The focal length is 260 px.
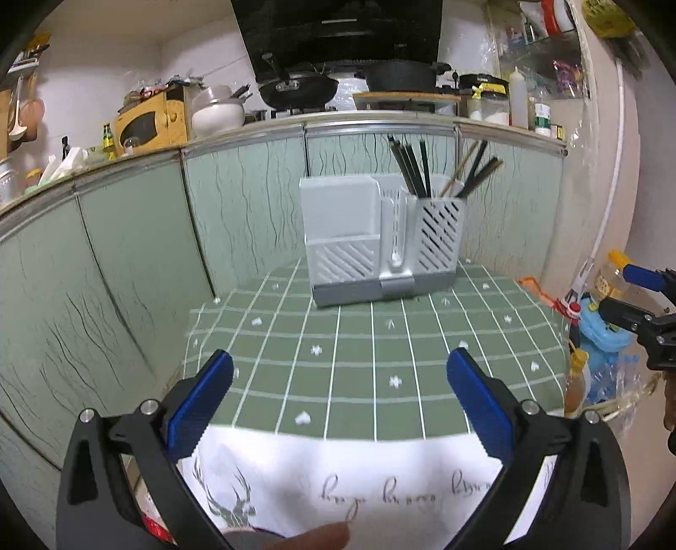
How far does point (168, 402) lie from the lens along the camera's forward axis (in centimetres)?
6.7

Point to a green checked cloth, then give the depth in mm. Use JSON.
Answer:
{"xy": [359, 372], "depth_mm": 292}

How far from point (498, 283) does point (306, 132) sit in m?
0.638

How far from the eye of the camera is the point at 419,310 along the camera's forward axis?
1.262ft

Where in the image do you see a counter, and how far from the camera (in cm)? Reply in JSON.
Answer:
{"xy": [297, 122], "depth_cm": 65.6}

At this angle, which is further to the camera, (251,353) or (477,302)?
(477,302)

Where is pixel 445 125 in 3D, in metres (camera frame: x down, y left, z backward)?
(-0.453, -0.314, -0.612)

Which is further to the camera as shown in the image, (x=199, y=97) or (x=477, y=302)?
(x=199, y=97)

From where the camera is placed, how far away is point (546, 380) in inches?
9.30

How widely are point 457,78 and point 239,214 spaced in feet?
4.000

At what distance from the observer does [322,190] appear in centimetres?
33.4

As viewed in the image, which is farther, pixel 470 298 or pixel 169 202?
pixel 169 202

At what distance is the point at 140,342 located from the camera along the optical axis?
0.574 meters

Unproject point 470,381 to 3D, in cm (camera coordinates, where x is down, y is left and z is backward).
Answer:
(3.8, -5.0, -8.5)

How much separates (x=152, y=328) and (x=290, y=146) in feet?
2.265

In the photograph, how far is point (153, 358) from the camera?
62.3 cm

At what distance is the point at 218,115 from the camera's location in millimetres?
642

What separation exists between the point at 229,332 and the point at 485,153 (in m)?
0.807

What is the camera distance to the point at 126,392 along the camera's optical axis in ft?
1.593
